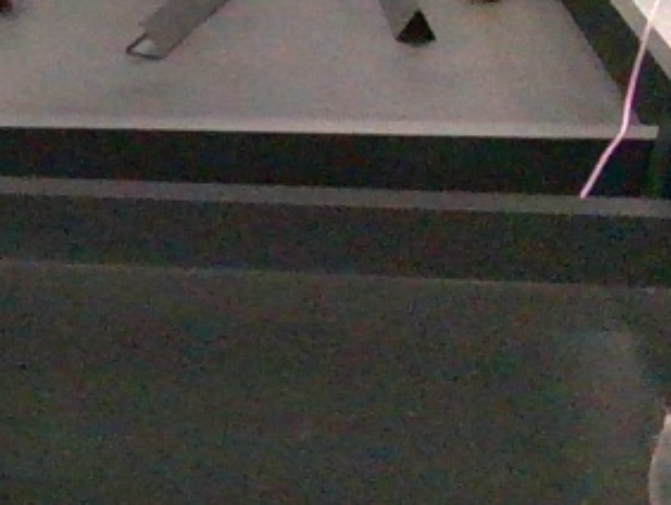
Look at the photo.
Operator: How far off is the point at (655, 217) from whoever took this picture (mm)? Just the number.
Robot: 793
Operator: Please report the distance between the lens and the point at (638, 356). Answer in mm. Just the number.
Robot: 751
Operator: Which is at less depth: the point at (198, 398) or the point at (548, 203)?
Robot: point at (198, 398)
